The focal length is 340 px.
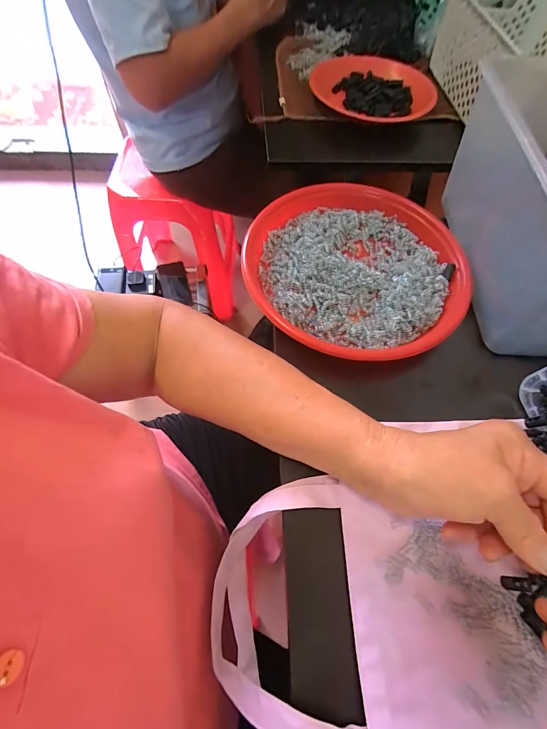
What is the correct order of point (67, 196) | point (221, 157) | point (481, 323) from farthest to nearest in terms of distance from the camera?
point (67, 196) → point (221, 157) → point (481, 323)

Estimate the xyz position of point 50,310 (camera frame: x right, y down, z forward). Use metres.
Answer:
(-0.142, -0.034, 0.213)

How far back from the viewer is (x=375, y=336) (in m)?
0.338

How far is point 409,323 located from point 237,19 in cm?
69.1

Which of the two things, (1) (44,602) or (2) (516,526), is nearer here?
(1) (44,602)

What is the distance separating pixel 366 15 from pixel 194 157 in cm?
41.1

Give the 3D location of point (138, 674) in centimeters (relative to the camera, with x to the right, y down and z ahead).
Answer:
(-7.4, 17.1, 18.5)

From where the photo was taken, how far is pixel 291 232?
39.3cm

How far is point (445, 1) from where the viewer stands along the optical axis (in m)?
0.563

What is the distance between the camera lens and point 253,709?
21.5cm

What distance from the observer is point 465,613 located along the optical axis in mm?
237

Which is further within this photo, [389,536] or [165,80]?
[165,80]

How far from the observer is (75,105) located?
6.083 feet

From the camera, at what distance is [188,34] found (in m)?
0.543

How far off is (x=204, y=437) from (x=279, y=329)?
0.253m

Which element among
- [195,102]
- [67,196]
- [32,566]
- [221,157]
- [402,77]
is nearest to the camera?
[32,566]

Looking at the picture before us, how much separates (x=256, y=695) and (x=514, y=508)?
0.203m

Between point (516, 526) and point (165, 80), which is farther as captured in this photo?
point (165, 80)

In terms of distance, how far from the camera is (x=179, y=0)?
535 millimetres

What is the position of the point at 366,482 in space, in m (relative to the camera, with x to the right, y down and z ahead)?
(0.062, 0.078, 0.221)

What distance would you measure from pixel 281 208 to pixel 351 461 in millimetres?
307

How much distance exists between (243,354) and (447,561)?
0.221 m

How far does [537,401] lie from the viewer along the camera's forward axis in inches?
12.09
